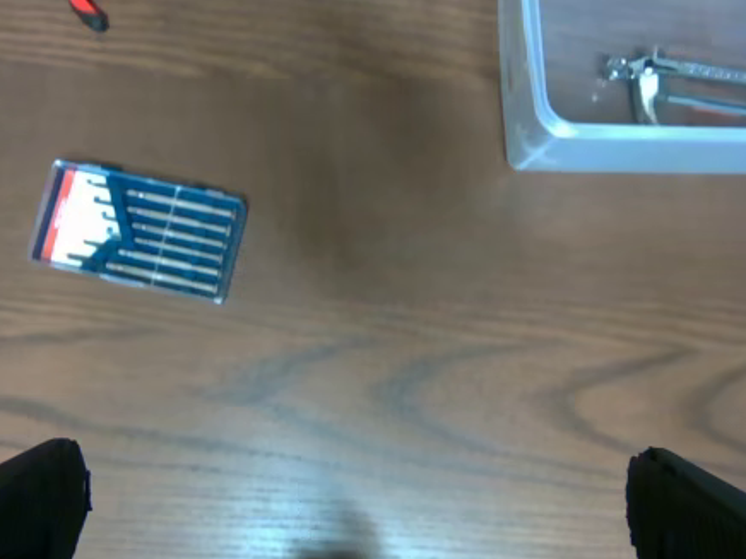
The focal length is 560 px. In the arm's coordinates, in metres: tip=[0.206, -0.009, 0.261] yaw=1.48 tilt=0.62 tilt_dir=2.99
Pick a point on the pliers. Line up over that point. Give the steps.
Pliers: pixel (84, 5)
Spot straight below the gripper: (340, 397)
Gap right in the picture: about -0.185 m
Gap up in the picture: about 0.268 m
Picture right, in the arm's axes = (cos(yaw), sin(yaw)) = (cos(1.48), sin(1.48)) = (0.091, 0.996)
Picture up, in the arm's axes = (-sin(yaw), cos(yaw)) = (-0.996, 0.091)
Move = gap right * picture right + gap up * picture up = -0.185 * (0.091, 0.996) + 0.268 * (-0.996, 0.091) = (-0.284, -0.160) m
New position = tip + move = (0.206, -0.009) + (-0.284, -0.160) = (-0.078, -0.169) m
Distance to move = sqrt((-0.284)^2 + (-0.160)^2) = 0.326 m
Lined up before the move (within 0.02 m)? 0.326 >= 0.02, so no
